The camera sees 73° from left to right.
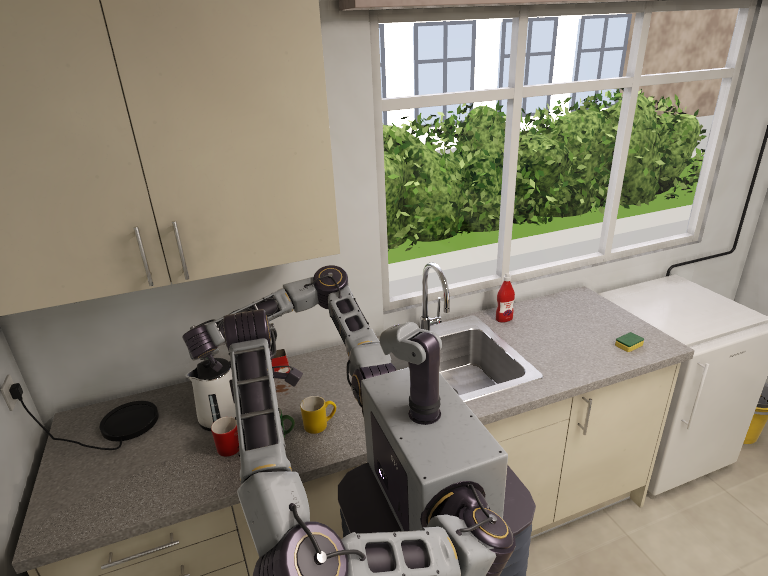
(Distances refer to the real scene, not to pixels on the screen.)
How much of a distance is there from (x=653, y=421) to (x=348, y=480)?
5.013 ft

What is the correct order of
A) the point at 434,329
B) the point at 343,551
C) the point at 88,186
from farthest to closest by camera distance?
the point at 434,329 > the point at 88,186 > the point at 343,551

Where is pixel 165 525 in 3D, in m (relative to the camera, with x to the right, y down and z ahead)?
(-0.602, 0.654, 1.416)

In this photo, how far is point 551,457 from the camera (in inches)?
79.08

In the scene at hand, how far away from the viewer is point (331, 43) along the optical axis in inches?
65.19

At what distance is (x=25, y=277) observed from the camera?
1.310 metres

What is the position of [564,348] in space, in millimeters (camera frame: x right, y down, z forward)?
(717, 240, 2043)

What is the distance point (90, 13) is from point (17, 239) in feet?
1.856

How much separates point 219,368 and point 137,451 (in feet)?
1.402

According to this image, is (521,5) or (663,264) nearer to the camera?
(521,5)

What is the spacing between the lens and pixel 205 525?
151.9 cm

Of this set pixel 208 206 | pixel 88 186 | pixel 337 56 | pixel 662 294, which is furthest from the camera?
pixel 662 294

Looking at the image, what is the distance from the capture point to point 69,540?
4.416 ft

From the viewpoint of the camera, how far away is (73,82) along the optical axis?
118.1cm

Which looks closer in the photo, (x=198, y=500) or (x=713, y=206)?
(x=198, y=500)

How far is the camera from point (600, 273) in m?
2.535

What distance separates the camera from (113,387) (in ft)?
6.109

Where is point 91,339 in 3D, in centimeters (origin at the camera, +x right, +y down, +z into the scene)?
(-100.3, 17.7, 176.3)

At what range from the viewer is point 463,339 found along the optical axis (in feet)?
7.234

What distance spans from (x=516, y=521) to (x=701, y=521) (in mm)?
1774

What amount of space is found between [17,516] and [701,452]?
2730 millimetres

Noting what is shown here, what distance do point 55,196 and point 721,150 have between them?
2.792m

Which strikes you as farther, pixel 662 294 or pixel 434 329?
pixel 662 294
